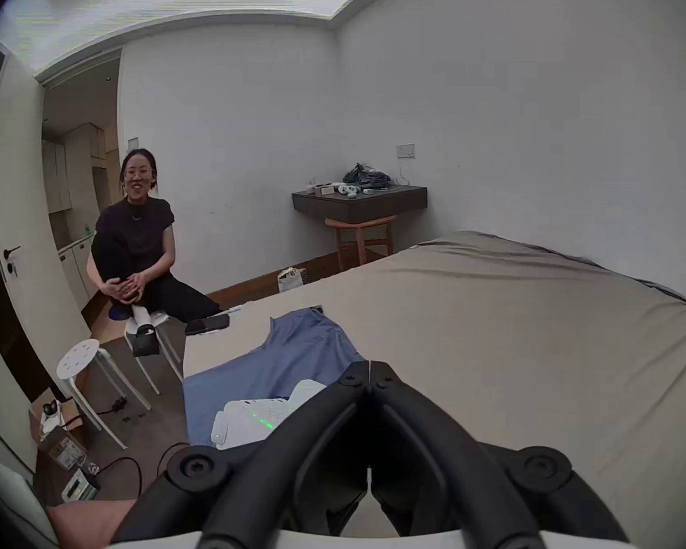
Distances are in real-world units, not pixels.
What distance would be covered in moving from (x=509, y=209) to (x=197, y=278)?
2.246 m

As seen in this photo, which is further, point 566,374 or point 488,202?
point 488,202

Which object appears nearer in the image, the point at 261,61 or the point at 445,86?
the point at 445,86

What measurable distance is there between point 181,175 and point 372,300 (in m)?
1.751

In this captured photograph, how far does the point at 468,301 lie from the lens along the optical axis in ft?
2.330

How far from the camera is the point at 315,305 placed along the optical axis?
2.685 ft

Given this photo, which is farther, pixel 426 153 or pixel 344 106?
pixel 344 106

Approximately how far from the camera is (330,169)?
82.53 inches

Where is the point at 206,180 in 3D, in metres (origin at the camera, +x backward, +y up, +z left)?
(-1.668, 0.699, 1.073)

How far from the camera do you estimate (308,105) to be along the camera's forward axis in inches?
71.05

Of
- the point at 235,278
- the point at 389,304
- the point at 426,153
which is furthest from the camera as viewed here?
the point at 235,278

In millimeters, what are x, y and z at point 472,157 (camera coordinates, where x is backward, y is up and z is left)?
(-1143, 642, -703)

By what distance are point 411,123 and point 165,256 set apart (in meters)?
1.646

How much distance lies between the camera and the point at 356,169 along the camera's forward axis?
6.374 feet

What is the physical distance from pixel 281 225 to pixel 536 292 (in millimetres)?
1873

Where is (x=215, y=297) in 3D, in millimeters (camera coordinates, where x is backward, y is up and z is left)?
(-1951, -204, 1078)

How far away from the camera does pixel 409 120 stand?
141.3 cm

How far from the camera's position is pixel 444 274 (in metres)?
0.886

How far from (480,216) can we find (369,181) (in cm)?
77.4

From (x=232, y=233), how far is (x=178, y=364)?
107.8 centimetres

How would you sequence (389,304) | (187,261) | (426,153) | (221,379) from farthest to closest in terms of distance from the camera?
(187,261) > (426,153) > (389,304) > (221,379)

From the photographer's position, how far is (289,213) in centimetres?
205.5

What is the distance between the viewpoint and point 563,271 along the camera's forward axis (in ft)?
2.452
